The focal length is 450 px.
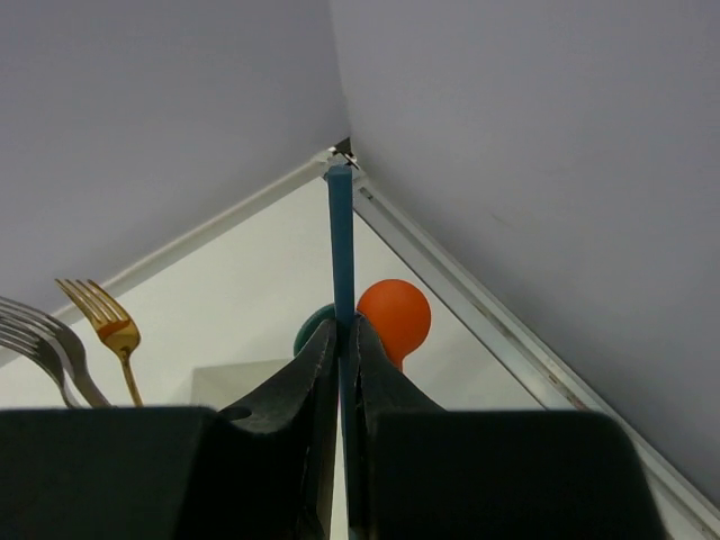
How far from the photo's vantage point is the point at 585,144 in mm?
283

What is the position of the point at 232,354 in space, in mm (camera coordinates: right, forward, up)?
(-130, 444, -82)

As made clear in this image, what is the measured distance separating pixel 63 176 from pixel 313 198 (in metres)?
0.26

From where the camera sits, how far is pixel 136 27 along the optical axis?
358 mm

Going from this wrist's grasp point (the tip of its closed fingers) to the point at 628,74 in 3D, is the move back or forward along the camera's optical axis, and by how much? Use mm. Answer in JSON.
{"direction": "forward", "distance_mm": 85}

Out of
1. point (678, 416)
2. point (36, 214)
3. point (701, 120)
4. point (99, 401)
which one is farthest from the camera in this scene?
point (36, 214)

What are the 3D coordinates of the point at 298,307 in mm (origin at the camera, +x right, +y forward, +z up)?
(-66, 465, -36)

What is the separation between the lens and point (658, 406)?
14.26 inches

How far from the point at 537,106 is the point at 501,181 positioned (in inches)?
3.42

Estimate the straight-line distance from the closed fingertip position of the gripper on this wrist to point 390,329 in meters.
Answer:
0.08

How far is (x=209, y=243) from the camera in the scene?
52.1 centimetres

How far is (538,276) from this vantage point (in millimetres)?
408

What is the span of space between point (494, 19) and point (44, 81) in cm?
34.0

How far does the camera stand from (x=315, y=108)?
0.53 metres

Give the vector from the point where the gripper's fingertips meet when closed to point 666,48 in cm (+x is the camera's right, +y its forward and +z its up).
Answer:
(15.2, 6.2, 12.7)

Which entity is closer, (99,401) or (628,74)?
(628,74)

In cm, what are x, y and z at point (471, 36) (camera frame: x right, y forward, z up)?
(7.8, 31.3, 16.8)

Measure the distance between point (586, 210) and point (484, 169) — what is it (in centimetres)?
10.3

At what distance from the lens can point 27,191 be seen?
39.2 cm

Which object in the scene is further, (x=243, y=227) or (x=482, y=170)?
(x=243, y=227)

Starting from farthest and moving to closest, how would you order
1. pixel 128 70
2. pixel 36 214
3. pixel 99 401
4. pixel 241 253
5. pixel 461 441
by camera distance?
pixel 241 253 > pixel 36 214 > pixel 128 70 > pixel 99 401 > pixel 461 441

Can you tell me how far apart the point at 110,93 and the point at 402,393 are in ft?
1.35

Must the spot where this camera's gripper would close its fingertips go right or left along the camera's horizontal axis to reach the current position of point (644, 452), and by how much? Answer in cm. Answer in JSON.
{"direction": "right", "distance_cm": 2.5}

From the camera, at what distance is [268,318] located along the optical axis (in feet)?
1.51

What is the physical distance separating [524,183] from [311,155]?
311 millimetres

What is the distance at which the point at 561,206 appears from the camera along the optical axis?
1.094ft

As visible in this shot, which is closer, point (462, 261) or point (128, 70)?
point (128, 70)
